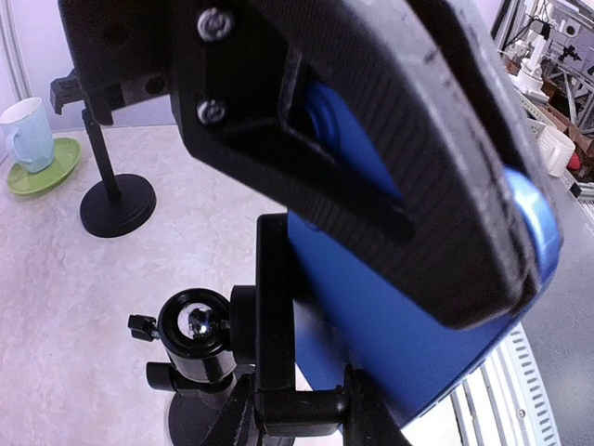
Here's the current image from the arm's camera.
Could you work out the distance between the green saucer at (45, 172) and the pale cup at (26, 130)? Tell me briefly.
=> Approximately 8.8 cm.
The pale cup at (26, 130) and pixel (343, 91): which one is nearer to the camera? Answer in a sentence.
=> Pixel (343, 91) is nearer.
Need the farther of pixel (366, 417) and the green saucer at (45, 172) from the camera. Answer in a sentence.
=> The farther one is the green saucer at (45, 172).
camera to pixel (80, 69) distance pls
Tell me briefly.
=> Roughly 5.8 cm from the viewpoint.
